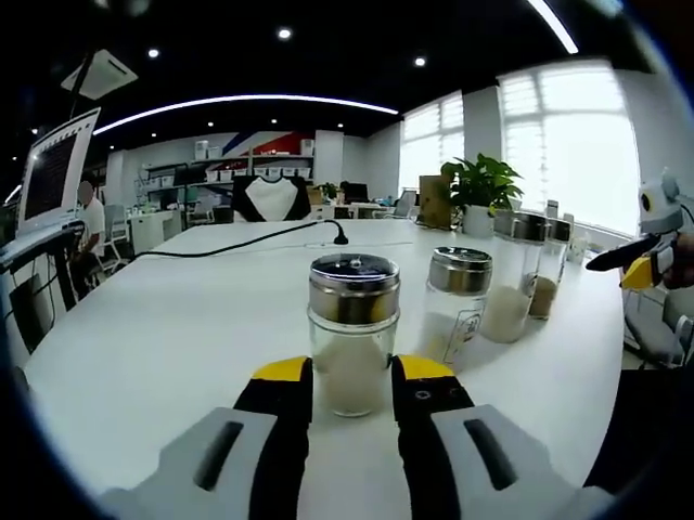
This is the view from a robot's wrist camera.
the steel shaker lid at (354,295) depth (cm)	9.3
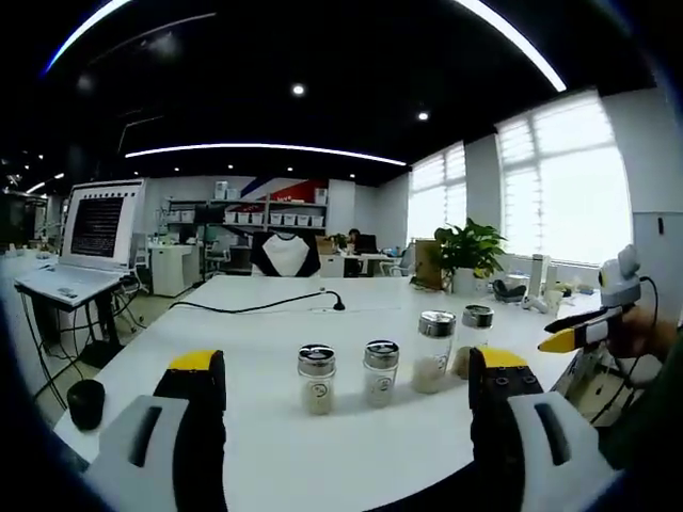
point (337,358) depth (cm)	38.6
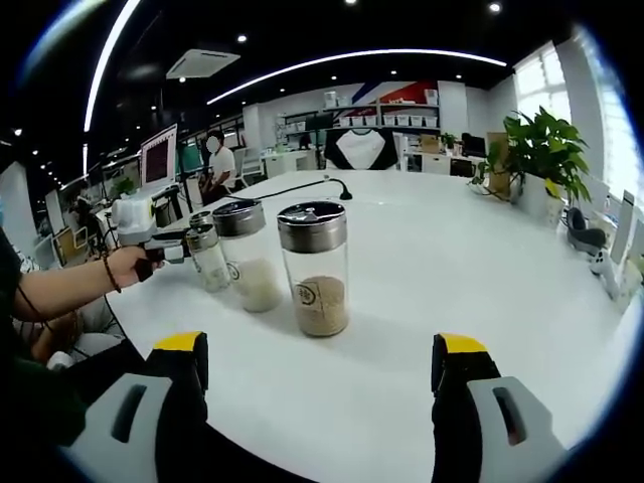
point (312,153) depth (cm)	413.5
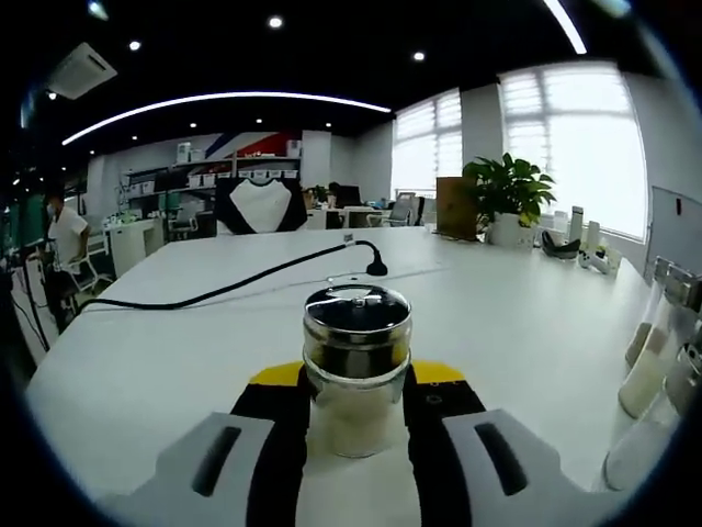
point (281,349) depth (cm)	18.9
